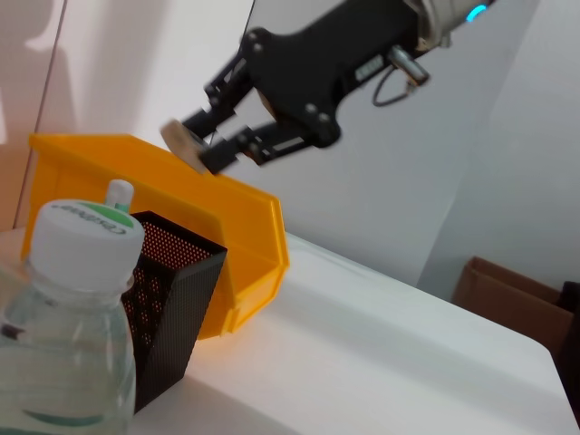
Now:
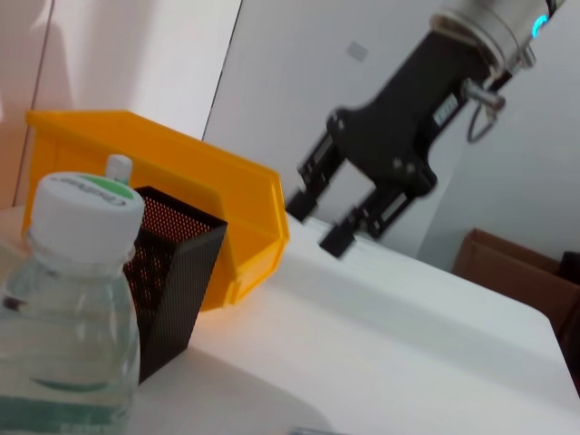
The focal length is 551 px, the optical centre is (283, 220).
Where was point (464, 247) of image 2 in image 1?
[464, 276]
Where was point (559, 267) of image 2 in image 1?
[559, 297]
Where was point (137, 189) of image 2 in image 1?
[137, 215]
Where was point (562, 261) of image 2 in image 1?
[562, 291]
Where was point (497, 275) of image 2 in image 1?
[496, 305]
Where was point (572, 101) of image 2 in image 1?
[571, 132]
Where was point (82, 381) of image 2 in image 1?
[76, 413]
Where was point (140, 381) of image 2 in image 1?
[136, 412]
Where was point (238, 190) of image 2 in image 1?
[239, 216]
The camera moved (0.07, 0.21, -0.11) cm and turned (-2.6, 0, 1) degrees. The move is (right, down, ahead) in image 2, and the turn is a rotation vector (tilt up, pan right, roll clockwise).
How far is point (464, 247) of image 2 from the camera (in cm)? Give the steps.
Same point in image 1: (464, 276)
Lens distortion: small
With the camera's turn undone = (464, 276) rotated by (2.6, 0, -1) degrees = (464, 248)
Disparity in y = 248 - 247 = 1 px, too small to triangulate
Depth ≈ 272.6 cm
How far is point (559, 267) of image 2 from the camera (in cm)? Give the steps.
Same point in image 1: (559, 297)
Lens distortion: small
With the camera's turn undone = (559, 297) rotated by (2.6, 0, -1) degrees = (559, 267)
Disparity in x = 559 - 559 = 0 px, too small to triangulate
Depth ≈ 263.6 cm
